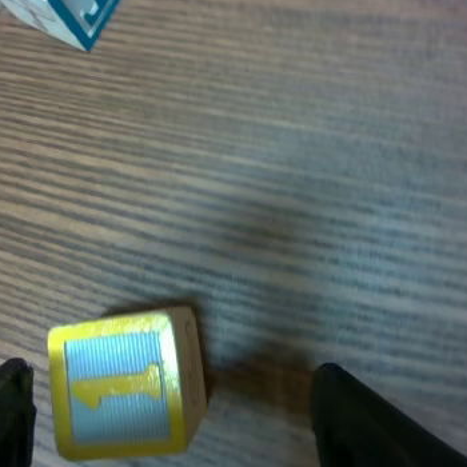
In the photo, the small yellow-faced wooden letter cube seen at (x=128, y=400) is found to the left of the gripper.
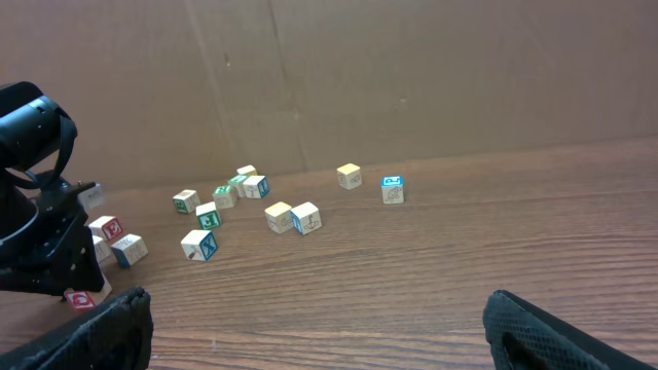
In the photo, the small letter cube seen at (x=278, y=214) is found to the left of the gripper.
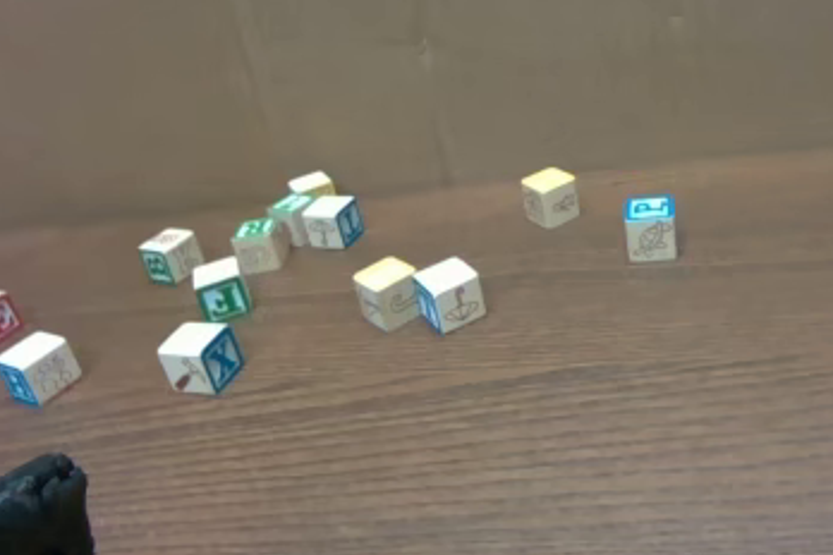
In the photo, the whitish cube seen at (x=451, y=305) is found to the left of the gripper.
